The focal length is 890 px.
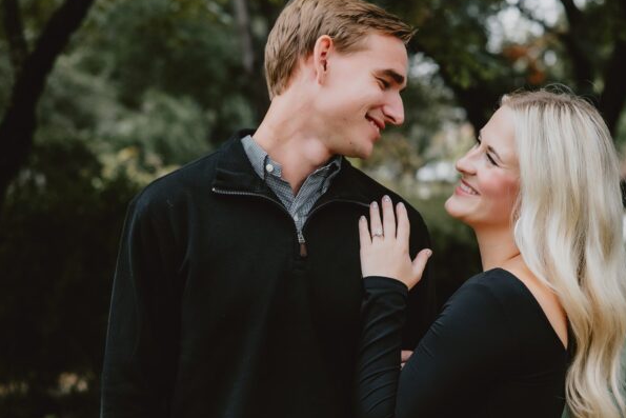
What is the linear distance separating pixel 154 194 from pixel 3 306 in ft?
19.4

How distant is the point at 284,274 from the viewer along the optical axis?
81.0 inches

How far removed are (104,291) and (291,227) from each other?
228 inches

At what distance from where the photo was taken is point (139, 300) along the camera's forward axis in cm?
209

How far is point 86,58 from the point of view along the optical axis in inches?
844

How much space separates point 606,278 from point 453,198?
449 millimetres

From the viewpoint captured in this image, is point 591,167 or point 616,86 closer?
point 591,167

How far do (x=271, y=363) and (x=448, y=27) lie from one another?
5429mm

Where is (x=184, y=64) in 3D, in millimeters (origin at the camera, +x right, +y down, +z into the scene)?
(-3017, -3386, 21365)

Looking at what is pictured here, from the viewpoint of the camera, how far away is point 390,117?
2.25 meters

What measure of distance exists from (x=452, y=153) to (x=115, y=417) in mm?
28849

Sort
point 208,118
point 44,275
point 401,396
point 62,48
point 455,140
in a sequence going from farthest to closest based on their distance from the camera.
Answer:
point 455,140
point 208,118
point 44,275
point 62,48
point 401,396

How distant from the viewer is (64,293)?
7542 millimetres

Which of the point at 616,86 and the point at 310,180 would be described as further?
the point at 616,86

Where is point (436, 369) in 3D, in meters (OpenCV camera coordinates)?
(0.28, 0.36, 1.98)

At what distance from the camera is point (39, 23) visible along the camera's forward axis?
392 inches

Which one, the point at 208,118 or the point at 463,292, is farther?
the point at 208,118

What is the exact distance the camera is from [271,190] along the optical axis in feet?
7.15

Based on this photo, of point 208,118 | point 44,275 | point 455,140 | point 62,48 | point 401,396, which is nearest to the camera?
point 401,396

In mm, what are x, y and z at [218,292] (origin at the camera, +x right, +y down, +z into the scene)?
(-218, 192, 2051)

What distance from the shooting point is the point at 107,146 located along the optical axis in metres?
19.6

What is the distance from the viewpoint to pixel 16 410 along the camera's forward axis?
300 inches

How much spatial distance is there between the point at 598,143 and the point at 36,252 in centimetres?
624
